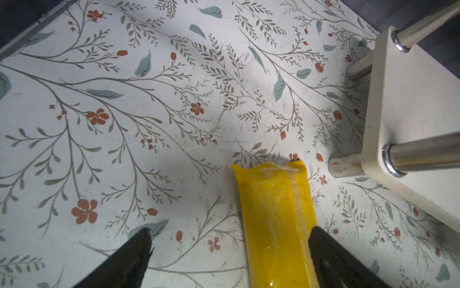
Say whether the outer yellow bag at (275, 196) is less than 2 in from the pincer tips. no
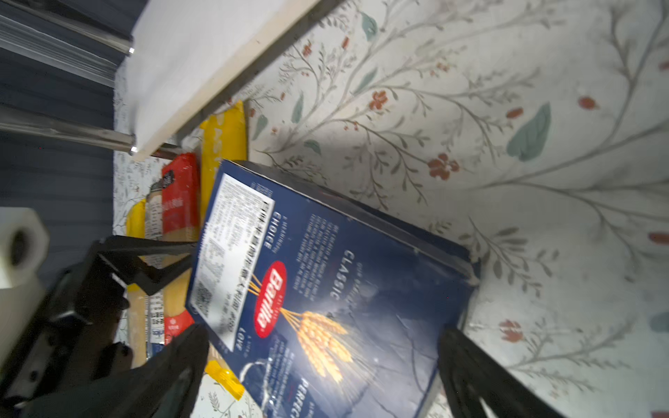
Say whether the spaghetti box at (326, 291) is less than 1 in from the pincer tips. no
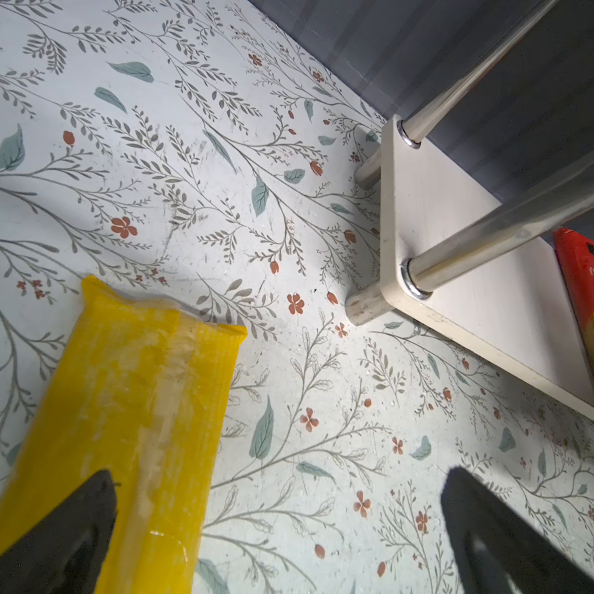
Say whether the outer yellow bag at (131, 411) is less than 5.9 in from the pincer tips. yes
